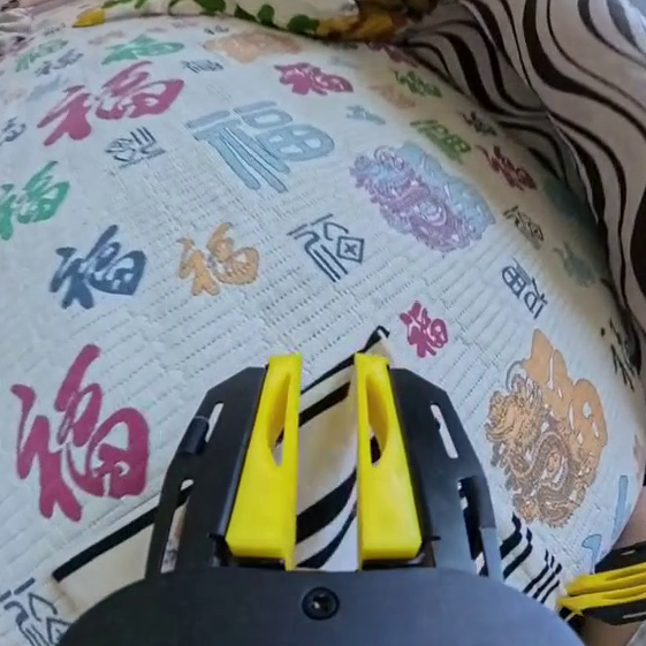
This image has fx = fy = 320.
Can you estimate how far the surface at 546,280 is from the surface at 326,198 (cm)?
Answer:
The distance is about 29.5 cm.
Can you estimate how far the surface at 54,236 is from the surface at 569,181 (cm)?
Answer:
The distance is about 80.5 cm.
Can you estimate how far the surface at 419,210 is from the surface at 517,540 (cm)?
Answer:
The distance is about 34.2 cm.
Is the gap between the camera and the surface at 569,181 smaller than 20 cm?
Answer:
No
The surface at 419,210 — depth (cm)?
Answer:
It's about 34.1 cm away.
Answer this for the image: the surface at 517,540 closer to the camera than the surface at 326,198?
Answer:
Yes
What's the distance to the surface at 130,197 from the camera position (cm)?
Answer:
26.4 cm, roughly.
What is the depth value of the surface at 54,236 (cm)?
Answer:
The depth is 23.1 cm.
